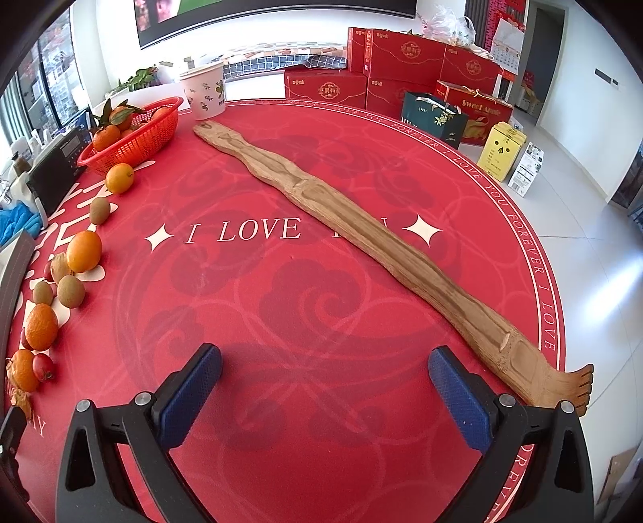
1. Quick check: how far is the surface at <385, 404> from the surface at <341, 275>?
Looks like 72 millimeters.
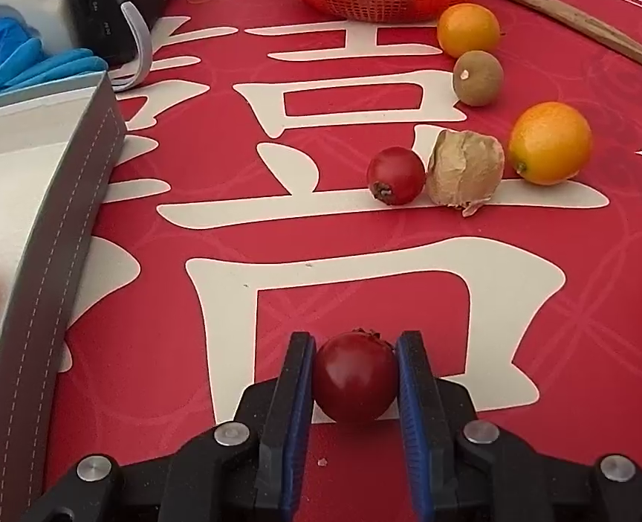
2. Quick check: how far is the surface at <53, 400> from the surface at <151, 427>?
Looks like 40 millimeters.
